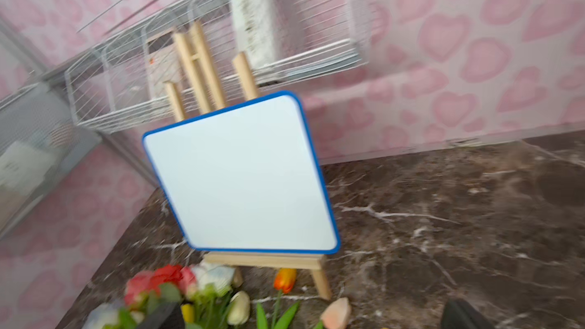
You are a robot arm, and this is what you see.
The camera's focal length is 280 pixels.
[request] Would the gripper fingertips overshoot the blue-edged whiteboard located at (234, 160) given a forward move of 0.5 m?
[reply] yes
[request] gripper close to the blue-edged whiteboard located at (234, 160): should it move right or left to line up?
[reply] left
